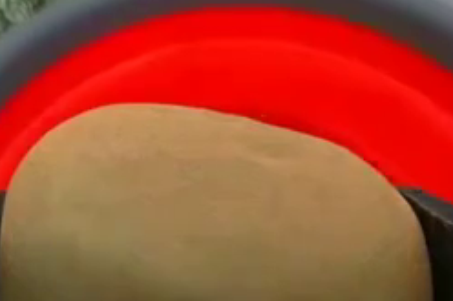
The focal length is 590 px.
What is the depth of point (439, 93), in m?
0.183
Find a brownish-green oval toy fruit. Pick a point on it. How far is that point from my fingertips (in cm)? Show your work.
Where the fingertips would meet: pixel (203, 210), depth ≈ 10.9 cm
Brownish-green oval toy fruit: pixel (214, 290), depth ≈ 8.0 cm
Forward = object depth − fingertip depth = 8.0 − 10.9 = -2.9 cm
Right of the fingertips ≈ -0.1 cm
Down from the fingertips ≈ 0.6 cm
Total distance = √(forward² + right² + down²) = √((-2.9)² + (-0.1)² + 0.6²) = 3.0 cm
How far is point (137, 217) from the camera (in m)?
0.084
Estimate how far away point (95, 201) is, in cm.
8.5
